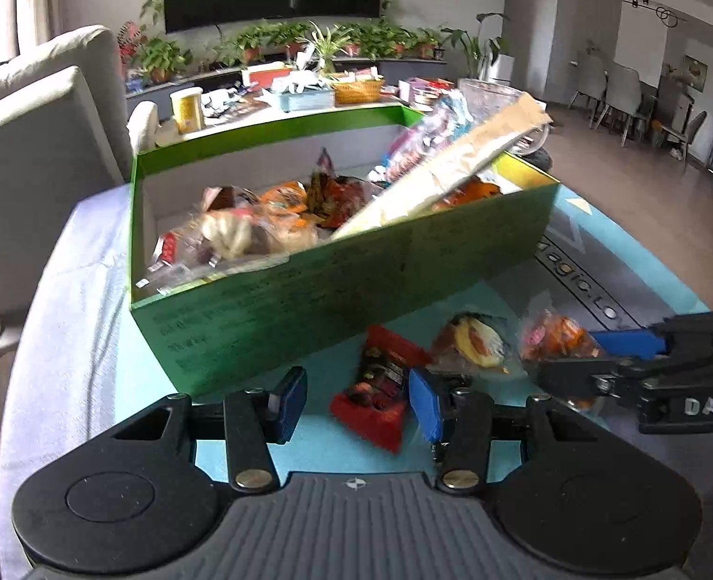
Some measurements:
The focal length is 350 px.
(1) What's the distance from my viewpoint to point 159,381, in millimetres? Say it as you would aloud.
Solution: one hundred seventy-one millimetres
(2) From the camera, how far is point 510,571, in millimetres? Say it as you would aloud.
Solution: thirty-five millimetres
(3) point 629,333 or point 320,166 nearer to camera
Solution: point 629,333
